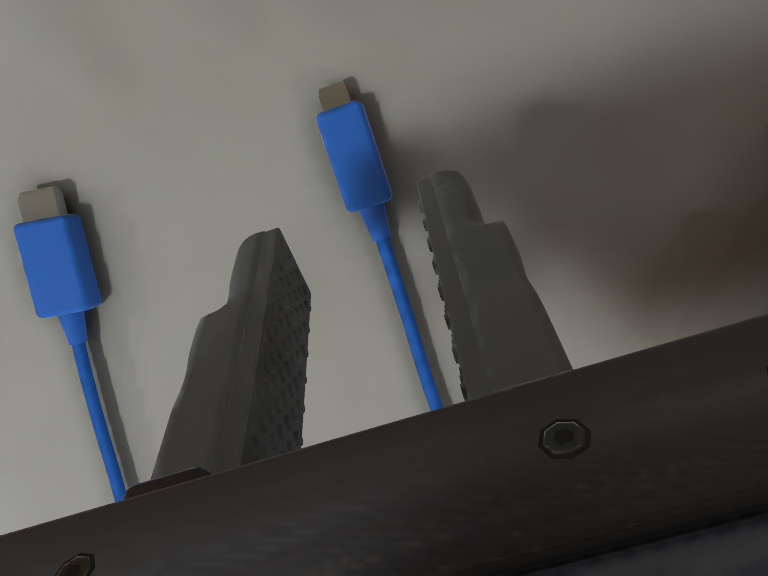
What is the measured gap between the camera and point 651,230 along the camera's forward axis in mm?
196

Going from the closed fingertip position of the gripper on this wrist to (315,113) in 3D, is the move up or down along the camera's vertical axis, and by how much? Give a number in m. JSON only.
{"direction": "up", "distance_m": 0.041}

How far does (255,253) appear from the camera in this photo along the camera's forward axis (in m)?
0.143

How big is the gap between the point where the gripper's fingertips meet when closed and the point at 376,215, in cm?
4.0

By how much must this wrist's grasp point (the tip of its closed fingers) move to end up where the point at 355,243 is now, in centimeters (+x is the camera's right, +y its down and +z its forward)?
(-0.3, -0.2, 4.8)

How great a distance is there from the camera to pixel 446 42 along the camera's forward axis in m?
0.192

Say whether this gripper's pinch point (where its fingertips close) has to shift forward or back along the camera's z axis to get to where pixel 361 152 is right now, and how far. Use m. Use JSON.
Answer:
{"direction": "forward", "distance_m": 0.035}

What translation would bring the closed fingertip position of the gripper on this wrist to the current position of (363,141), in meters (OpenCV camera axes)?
(-0.001, -0.030, 0.034)

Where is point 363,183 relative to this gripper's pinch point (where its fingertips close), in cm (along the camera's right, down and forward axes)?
(-0.1, -1.9, 3.6)

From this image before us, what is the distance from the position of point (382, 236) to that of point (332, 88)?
4.5 cm

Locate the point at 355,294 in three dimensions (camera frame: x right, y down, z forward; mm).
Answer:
(-9, 2, 207)

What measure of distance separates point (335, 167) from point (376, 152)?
0.49 inches

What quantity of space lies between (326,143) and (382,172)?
0.018m

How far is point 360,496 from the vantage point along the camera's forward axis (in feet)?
0.207

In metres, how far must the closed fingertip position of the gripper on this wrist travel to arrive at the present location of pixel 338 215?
0.049

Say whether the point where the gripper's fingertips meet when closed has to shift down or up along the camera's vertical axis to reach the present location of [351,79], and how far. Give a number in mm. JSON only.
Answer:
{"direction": "up", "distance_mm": 50}

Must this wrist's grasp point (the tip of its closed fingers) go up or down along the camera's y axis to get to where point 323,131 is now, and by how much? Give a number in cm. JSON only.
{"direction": "up", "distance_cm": 3.3}

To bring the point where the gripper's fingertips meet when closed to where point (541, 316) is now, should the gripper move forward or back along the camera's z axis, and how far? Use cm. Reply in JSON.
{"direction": "back", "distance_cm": 6.0}

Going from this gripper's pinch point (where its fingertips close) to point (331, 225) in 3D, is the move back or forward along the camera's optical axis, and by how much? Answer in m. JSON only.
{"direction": "forward", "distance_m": 0.048}

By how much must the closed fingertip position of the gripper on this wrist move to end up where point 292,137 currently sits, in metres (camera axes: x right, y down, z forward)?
(-0.022, -0.034, 0.045)
